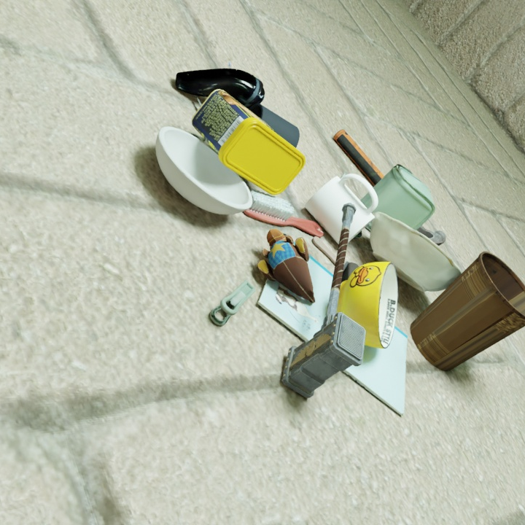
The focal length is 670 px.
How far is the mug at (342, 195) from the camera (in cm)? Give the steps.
Edges: (322, 227), (369, 183)
True span across the view ~ 10.4 cm
Span in the image = sqrt((369 - 322)**2 + (227 - 183)**2) = 64 px
Distance from the camera = focal length * true span / span in the image = 670 * 10.4 / 64 = 108.9 cm
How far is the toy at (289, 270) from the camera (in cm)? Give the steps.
Edges: (270, 229), (313, 301)
True span across the view ~ 11.2 cm
Span in the image = sqrt((313 - 270)**2 + (301 - 229)**2) = 84 px
Distance from the camera = focal length * true span / span in the image = 670 * 11.2 / 84 = 89.3 cm
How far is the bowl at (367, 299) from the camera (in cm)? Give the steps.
Edges: (373, 261), (373, 347)
True span across the view ~ 11.8 cm
Span in the image = 347 - 261 = 86 px
Distance from the camera = focal length * true span / span in the image = 670 * 11.8 / 86 = 91.9 cm
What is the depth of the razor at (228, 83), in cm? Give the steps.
Edges: (176, 74), (264, 94)
True span across the view ~ 14.6 cm
Span in the image = sqrt((264 - 176)**2 + (94 - 74)**2) = 90 px
Distance from the camera = focal length * true span / span in the image = 670 * 14.6 / 90 = 108.7 cm
